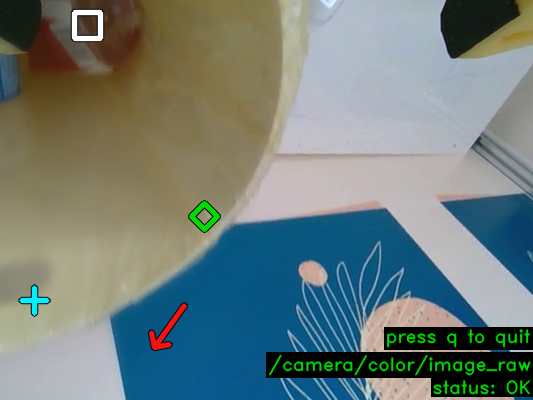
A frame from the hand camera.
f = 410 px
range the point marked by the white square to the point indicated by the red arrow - 26.0cm
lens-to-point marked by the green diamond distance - 21.7cm
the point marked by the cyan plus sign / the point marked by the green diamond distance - 11.5cm
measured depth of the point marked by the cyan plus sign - 23.3cm
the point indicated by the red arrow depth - 35.6cm
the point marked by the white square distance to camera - 25.9cm
